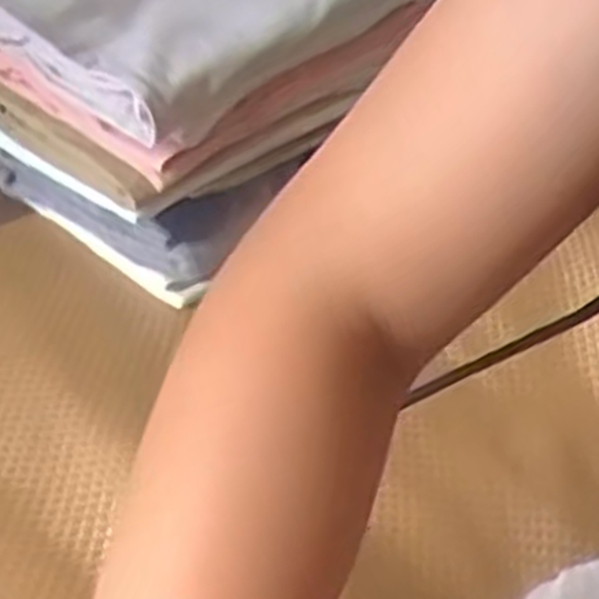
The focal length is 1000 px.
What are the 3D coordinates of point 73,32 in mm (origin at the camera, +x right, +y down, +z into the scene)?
(-120, -142, 541)

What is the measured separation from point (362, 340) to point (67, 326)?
0.35 meters

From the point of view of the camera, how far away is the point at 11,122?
0.59m

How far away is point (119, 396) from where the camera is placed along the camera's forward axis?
21.24 inches

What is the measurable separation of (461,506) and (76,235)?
0.31 meters

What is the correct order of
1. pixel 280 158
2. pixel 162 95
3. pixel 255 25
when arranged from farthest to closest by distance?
pixel 280 158, pixel 255 25, pixel 162 95

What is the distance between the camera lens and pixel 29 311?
0.59 metres

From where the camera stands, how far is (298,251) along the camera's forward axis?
27.5cm

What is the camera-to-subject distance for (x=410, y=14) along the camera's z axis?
2.038 ft

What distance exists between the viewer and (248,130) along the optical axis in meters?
0.56

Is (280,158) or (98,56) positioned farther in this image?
(280,158)

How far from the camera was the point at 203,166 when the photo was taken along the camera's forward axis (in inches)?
21.57

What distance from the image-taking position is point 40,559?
1.516 feet

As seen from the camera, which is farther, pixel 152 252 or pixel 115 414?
pixel 152 252

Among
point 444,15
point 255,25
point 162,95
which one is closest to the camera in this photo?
point 444,15

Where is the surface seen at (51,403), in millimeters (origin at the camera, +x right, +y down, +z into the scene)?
(-132, 55, 538)

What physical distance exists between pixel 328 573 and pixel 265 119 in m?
0.34

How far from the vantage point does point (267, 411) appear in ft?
0.89

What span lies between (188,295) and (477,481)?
0.664 ft

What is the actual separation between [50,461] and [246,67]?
0.23 m

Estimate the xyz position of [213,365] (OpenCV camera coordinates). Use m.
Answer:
(-0.024, 0.018, 0.276)

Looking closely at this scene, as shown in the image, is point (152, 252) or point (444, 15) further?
point (152, 252)

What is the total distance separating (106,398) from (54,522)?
81 mm
